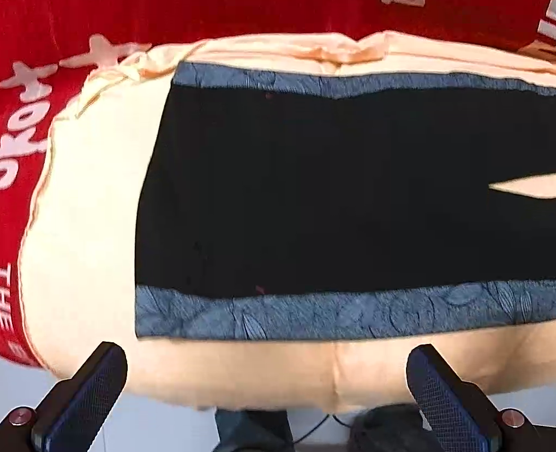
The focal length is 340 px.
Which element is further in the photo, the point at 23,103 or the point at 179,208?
the point at 23,103

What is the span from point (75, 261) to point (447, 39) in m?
0.623

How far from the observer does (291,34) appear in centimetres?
44.7

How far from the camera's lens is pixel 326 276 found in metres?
0.329

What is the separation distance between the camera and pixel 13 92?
1.616 ft

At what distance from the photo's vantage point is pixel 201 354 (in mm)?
341

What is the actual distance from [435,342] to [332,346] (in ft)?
0.365

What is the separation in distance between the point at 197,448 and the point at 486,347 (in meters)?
0.820

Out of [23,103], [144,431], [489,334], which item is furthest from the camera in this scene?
[144,431]

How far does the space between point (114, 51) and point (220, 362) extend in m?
0.495

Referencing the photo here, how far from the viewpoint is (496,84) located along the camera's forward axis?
382 millimetres

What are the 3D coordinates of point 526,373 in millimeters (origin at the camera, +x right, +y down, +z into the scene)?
(310, 174, 302)

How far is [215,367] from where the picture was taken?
13.49 inches

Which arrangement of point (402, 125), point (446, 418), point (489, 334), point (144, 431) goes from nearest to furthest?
point (446, 418), point (489, 334), point (402, 125), point (144, 431)

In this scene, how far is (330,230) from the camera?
34.2cm

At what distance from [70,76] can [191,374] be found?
53.5cm

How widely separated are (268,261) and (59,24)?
1.653 feet

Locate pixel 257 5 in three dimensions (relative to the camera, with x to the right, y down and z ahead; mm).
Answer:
(-25, -314, 406)

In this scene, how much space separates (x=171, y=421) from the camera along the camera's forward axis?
0.803 m

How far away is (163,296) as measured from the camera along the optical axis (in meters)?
0.315

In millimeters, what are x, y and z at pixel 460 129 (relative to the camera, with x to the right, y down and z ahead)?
(227, -122, 365)

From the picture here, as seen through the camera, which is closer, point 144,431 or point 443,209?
point 443,209
